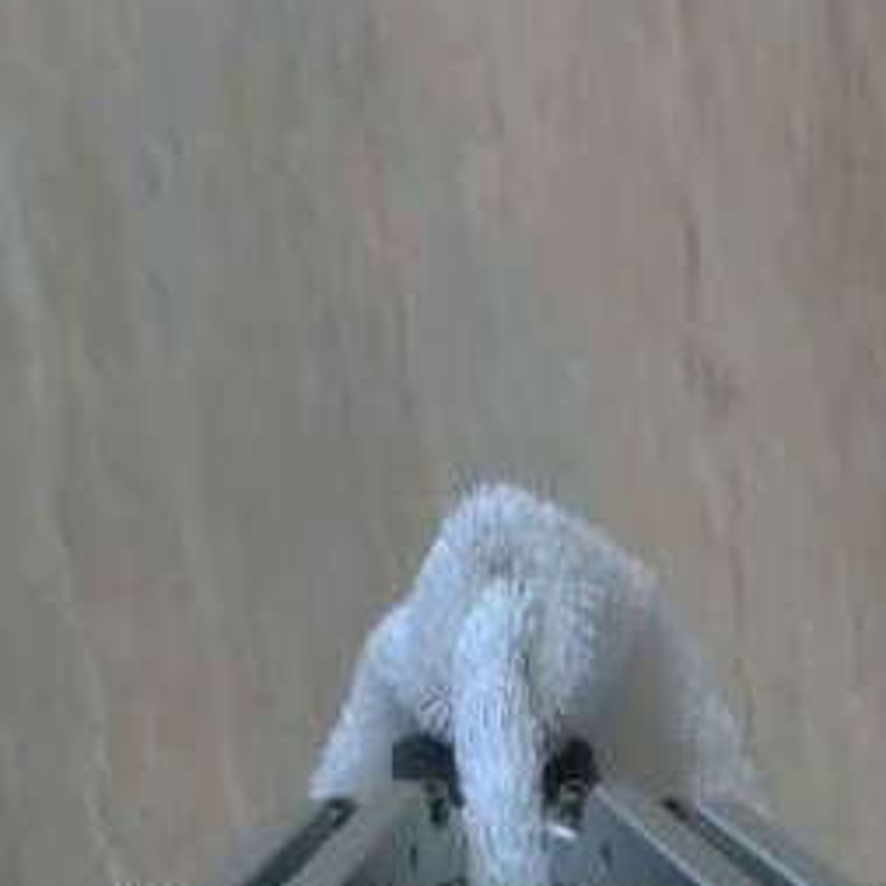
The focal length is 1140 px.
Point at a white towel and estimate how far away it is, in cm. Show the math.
Position in the image: (534, 639)
Endpoints: (470, 866), (649, 573)
Size in the image = sqrt((649 - 470)^2 + (866 - 573)^2) = 343 px
Physical size ≈ 5.6 cm
Depth = focal length * physical size / size in the image = 1140 * 5.6 / 343 = 18.6 cm
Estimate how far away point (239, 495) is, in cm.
37.4
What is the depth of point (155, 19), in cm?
36.6
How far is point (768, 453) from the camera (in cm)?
36.0
